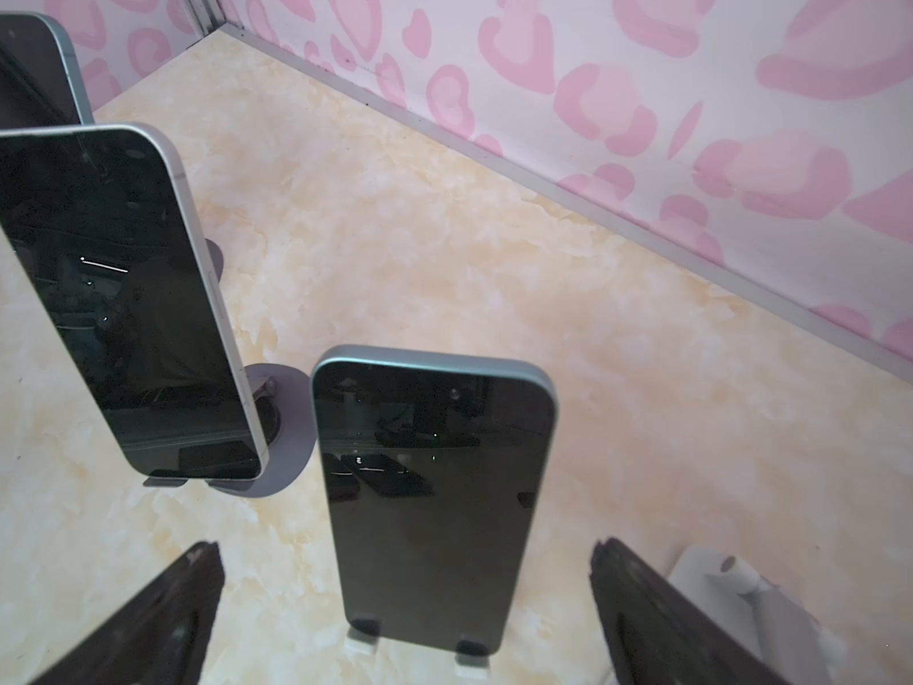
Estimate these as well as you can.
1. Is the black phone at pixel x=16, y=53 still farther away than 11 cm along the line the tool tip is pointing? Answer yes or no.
Yes.
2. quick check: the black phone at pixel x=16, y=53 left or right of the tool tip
Left.
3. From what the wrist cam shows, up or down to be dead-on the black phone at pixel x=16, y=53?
Up.
